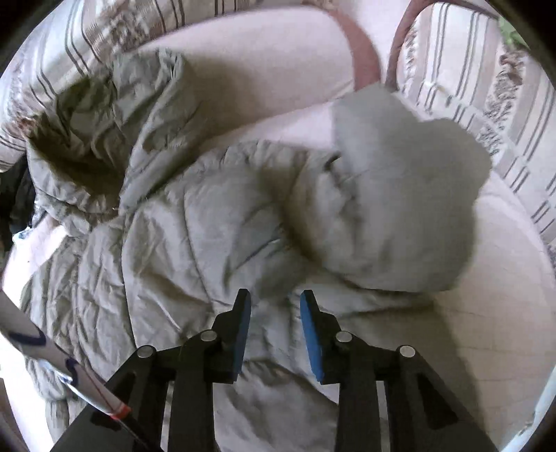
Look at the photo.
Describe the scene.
A crumpled garment with quilted stitching lies on a pale surface, with patterned fabric behind it. Two dark gripper fingers reach in from the bottom of the view.
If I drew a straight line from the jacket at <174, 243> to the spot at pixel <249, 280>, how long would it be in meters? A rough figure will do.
0.09 m
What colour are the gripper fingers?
The gripper fingers are black.
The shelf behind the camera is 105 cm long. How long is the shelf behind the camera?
The shelf behind the camera is 105 cm long.
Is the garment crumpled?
Yes, the garment is crumpled and folded over itself.
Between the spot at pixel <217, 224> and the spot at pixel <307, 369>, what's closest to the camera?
The spot at pixel <307, 369>
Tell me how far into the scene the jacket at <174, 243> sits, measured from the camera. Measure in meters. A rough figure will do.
0.18 m
